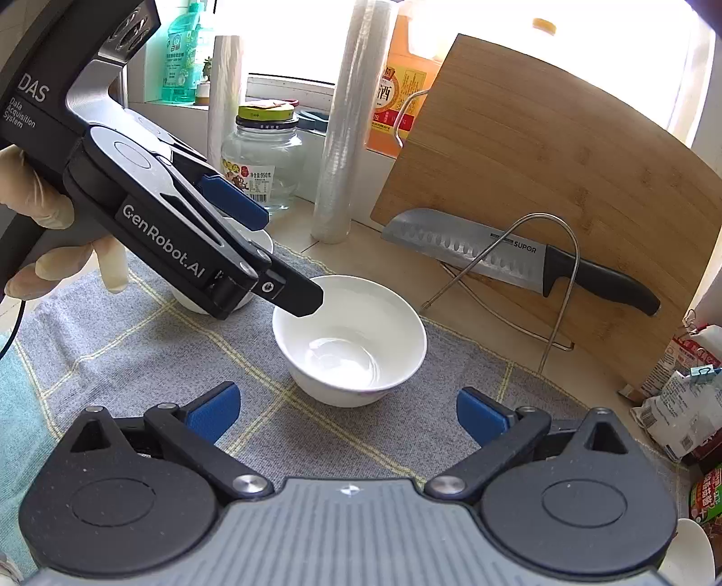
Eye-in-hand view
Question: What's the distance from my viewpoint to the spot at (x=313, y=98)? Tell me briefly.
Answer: Somewhere near 518 mm.

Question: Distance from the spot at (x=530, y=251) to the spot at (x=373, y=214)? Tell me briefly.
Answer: Roughly 173 mm.

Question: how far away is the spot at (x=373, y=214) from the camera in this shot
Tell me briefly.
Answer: Around 361 mm.

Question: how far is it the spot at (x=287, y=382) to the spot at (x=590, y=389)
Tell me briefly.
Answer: Around 330 mm, point to point.

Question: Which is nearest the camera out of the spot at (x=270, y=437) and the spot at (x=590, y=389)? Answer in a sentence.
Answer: The nearer one is the spot at (x=270, y=437).

